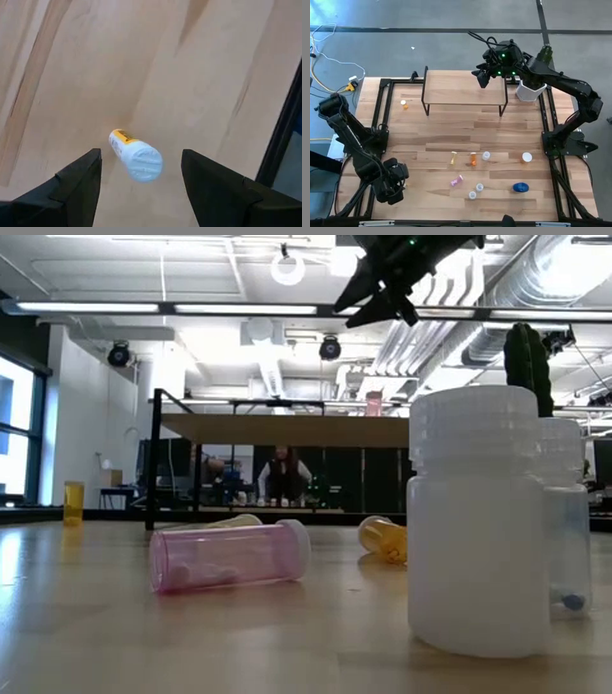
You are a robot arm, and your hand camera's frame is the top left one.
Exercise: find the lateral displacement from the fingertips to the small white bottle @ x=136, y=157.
Left: 0.2 in

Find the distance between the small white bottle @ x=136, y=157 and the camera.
4.3 in

